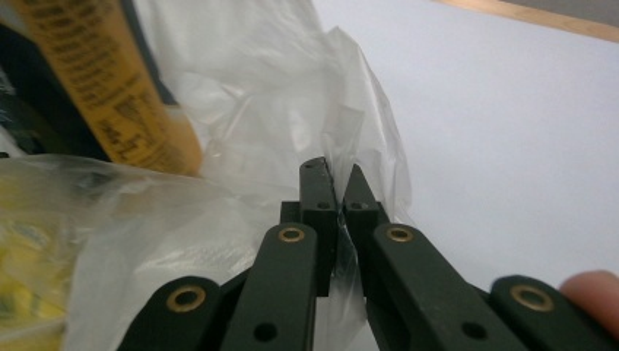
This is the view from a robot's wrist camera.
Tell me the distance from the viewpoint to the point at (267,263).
~0.063 meters
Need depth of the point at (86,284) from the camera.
~0.099 meters
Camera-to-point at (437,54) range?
~0.221 meters
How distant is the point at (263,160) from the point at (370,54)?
~0.121 meters
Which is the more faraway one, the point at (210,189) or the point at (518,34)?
the point at (518,34)
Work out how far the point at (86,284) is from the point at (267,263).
~0.073 meters
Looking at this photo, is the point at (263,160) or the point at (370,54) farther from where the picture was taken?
the point at (370,54)
